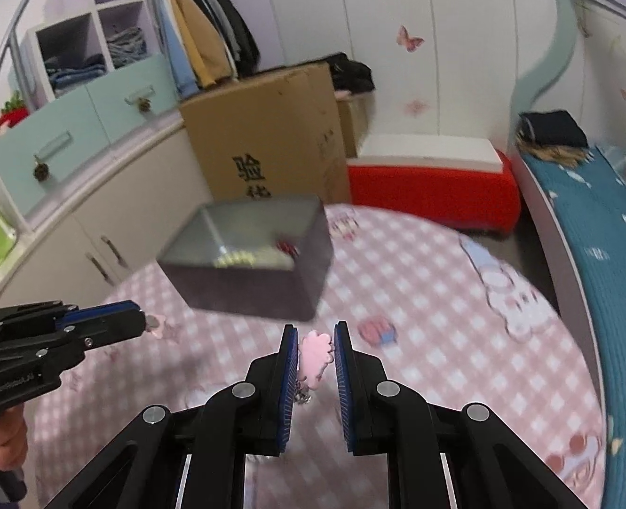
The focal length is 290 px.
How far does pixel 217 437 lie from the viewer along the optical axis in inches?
2.32

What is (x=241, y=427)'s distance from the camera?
0.067 metres

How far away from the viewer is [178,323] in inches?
10.87

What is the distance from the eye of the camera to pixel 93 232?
2.110 ft

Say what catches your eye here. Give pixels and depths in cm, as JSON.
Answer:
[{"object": "tin", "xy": [248, 272], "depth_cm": 21.5}, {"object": "brown cardboard box", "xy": [267, 140], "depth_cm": 83.9}, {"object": "flat pink flower-shaped earring", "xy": [316, 358], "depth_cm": 12.0}, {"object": "cloth", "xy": [436, 376], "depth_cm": 18.6}]

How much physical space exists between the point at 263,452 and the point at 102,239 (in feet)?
2.799

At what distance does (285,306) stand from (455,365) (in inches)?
5.68

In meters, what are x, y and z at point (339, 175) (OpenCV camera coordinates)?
(0.100, -0.304, 1.084)

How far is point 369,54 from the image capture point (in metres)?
1.145

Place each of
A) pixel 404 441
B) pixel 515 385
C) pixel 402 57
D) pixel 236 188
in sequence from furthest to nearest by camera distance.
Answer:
1. pixel 402 57
2. pixel 236 188
3. pixel 515 385
4. pixel 404 441

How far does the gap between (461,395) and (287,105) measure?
783 mm

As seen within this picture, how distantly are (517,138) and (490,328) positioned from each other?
4.293ft

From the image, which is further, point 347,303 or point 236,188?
point 236,188

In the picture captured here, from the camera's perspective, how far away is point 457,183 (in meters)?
1.091

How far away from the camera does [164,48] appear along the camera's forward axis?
805 millimetres

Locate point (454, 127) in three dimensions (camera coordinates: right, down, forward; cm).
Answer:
(71.9, -65.5, 125.6)

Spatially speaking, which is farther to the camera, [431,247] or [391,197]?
[391,197]

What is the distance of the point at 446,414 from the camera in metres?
0.069
